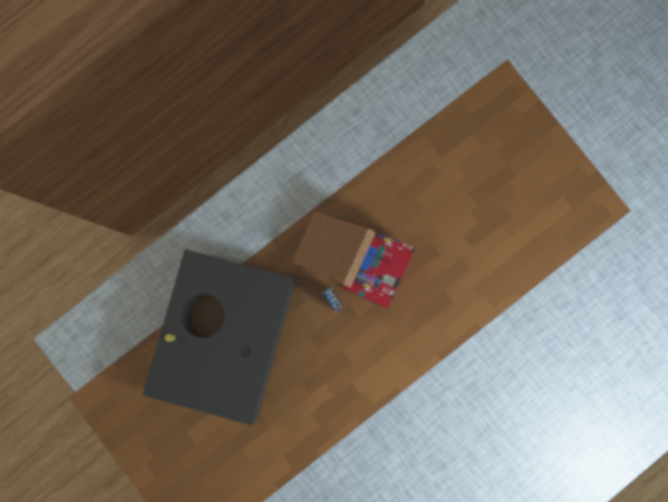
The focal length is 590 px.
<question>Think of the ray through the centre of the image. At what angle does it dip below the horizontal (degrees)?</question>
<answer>83°</answer>
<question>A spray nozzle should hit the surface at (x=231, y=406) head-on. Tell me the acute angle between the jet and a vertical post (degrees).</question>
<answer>0°</answer>
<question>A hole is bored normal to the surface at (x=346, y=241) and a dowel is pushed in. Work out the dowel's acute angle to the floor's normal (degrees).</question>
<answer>39°</answer>
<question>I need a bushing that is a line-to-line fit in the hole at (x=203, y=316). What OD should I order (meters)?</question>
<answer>0.05 metres</answer>
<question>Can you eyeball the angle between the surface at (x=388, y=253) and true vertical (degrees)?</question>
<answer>90°</answer>
